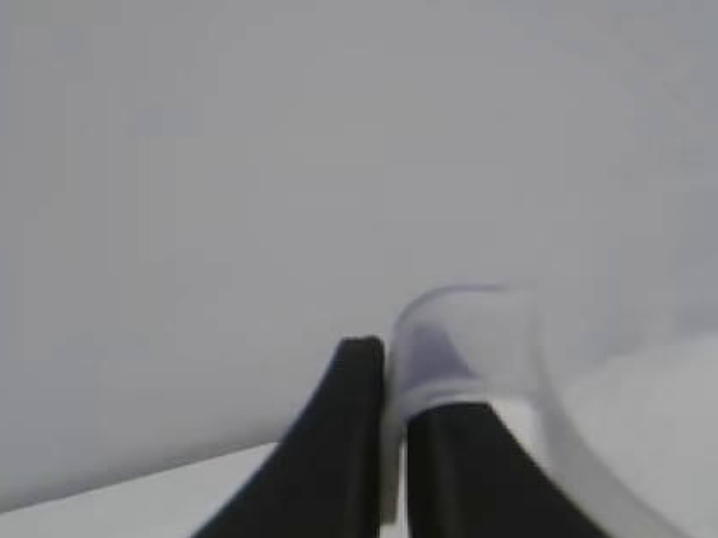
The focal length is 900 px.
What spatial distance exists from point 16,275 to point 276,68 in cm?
12.8

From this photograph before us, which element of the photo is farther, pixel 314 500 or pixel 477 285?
pixel 477 285

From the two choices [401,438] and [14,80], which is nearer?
[401,438]

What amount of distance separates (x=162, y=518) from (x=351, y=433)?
0.295 meters

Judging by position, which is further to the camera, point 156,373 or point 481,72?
point 156,373

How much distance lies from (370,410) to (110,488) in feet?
1.047

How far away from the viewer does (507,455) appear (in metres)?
0.090

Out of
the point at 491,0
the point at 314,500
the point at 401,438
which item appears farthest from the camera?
the point at 491,0

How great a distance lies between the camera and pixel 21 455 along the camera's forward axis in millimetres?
389

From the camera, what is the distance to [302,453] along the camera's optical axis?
9.0cm

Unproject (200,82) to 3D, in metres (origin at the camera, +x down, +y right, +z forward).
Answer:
(-0.065, -0.055, 0.312)

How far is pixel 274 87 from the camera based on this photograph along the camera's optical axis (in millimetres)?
314

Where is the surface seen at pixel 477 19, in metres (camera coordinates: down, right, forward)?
(-0.087, 0.042, 0.307)

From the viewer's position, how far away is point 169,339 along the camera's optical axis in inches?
14.37

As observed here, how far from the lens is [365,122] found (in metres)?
0.324

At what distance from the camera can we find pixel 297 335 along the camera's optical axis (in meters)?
0.369

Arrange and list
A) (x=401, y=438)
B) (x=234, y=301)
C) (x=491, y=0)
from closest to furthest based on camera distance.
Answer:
1. (x=401, y=438)
2. (x=491, y=0)
3. (x=234, y=301)

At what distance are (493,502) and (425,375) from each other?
0.027 m

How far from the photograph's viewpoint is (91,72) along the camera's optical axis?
12.09 inches

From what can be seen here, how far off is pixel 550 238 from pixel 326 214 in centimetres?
8.9

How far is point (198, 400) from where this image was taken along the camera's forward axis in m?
0.382

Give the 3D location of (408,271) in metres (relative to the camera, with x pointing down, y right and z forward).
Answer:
(0.001, 0.020, 0.358)

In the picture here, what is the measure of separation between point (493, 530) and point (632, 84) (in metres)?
0.279
